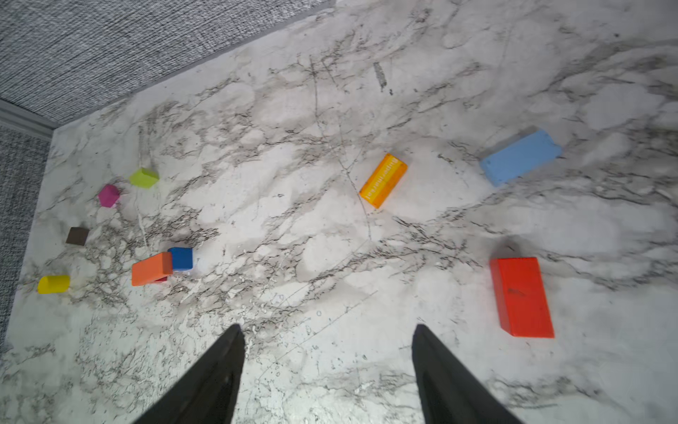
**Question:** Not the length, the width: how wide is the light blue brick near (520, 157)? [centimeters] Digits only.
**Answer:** 3.2

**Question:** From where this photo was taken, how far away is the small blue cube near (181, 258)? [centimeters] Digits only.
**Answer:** 34.8

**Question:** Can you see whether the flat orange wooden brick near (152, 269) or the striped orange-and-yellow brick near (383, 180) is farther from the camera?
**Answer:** flat orange wooden brick

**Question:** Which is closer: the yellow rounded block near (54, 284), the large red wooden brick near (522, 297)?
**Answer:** large red wooden brick

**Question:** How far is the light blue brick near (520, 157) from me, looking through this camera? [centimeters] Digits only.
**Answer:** 23.3

